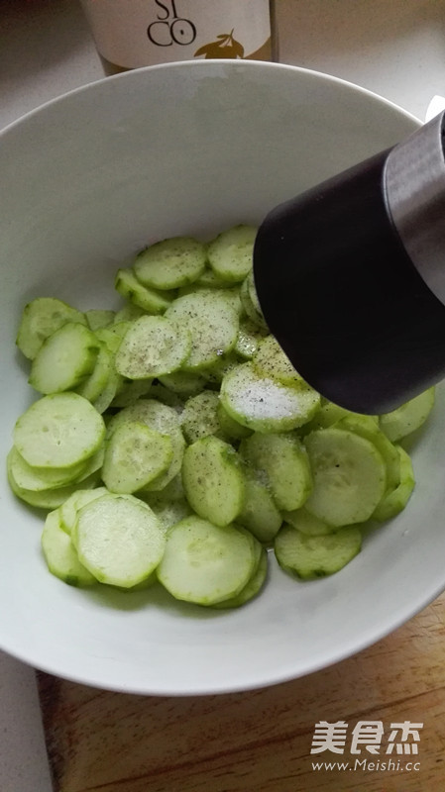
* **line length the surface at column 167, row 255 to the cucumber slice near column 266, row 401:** 10.6 cm
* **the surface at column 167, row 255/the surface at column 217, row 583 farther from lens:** the surface at column 167, row 255
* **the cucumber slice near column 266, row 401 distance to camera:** 47.4 cm
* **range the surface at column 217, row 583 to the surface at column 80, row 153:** 20.1 cm
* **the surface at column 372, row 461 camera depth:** 46.5 cm
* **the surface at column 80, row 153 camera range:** 51.7 cm
